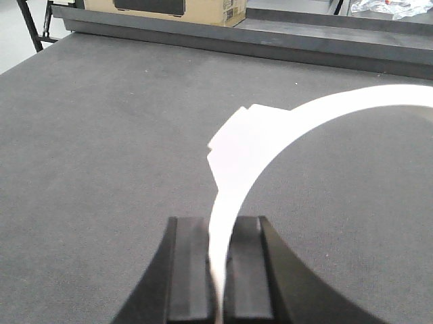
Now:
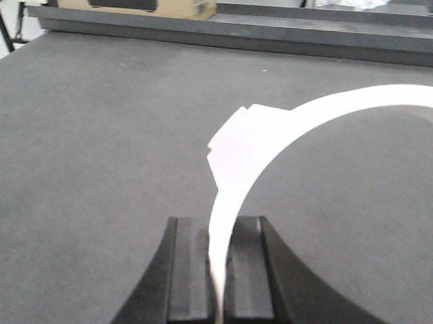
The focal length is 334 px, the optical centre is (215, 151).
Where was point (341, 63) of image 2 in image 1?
[380, 78]
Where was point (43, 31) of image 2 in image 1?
[69, 32]
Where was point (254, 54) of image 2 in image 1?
[284, 64]
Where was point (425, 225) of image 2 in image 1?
out of view
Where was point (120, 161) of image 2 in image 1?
[138, 180]
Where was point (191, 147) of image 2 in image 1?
hidden
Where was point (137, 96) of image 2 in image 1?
[160, 107]
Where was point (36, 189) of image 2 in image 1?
[48, 208]
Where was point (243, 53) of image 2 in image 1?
[273, 63]
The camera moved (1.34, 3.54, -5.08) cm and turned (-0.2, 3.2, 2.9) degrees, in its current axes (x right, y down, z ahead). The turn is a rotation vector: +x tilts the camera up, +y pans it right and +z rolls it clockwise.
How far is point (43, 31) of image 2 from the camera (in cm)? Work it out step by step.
Same point in image 1: (69, 32)
Lens distortion: small
Corrected for the turn = (69, 32) rotated by (0.2, -3.2, -2.9) degrees = (40, 36)
Shift in y = 36 - 31 = 5 px, too small to triangulate
Estimated depth ≈ 116.4 cm
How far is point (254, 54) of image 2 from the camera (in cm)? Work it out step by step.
Same point in image 1: (284, 64)
Lens distortion: small
Corrected for the turn = (284, 64) rotated by (0.2, -3.2, -2.9) degrees = (260, 61)
Shift in y = 61 - 54 = 7 px, too small to triangulate
Estimated depth ≈ 97.9 cm
